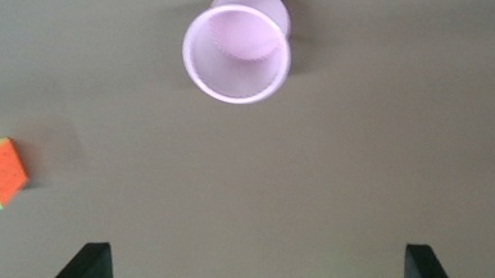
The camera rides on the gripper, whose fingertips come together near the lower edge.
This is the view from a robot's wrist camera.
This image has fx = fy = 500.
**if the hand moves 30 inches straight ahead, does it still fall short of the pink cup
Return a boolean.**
False

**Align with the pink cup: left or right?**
Left

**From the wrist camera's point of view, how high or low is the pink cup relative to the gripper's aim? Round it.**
3 inches up

